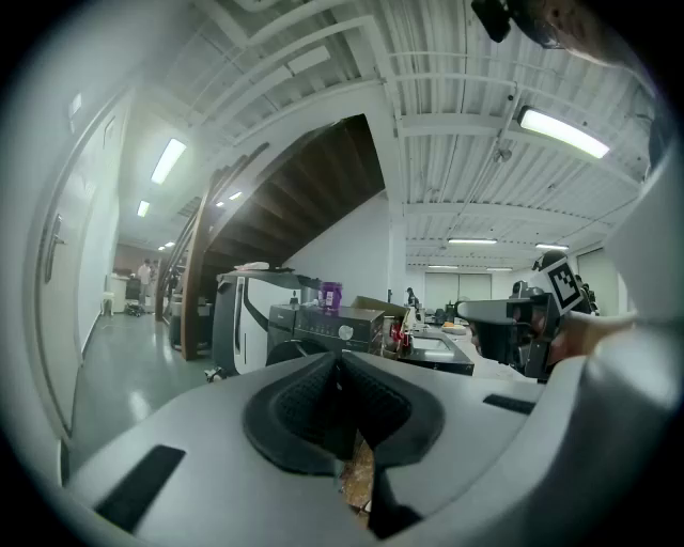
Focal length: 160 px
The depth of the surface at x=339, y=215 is 2.27 m.
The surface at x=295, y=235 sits 2.31 m from the camera.
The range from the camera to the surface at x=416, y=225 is 3.40 m.
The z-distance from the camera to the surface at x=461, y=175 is 1.68 m.
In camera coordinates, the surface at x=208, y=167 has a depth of 1.70 m.
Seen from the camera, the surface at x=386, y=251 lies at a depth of 2.09 m.
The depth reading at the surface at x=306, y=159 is 1.36 m.
